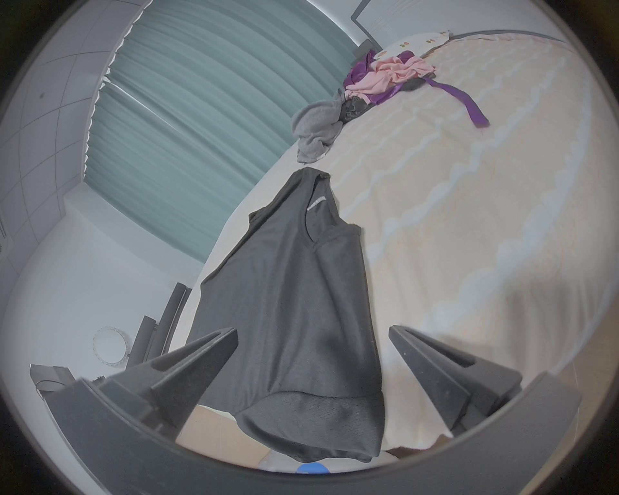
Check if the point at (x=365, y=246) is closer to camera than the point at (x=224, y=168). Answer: Yes
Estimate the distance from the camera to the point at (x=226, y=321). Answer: 10.7 inches, roughly.
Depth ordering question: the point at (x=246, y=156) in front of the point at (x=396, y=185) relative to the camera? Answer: No
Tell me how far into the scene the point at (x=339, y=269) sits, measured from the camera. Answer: Its depth is about 5.5 inches.
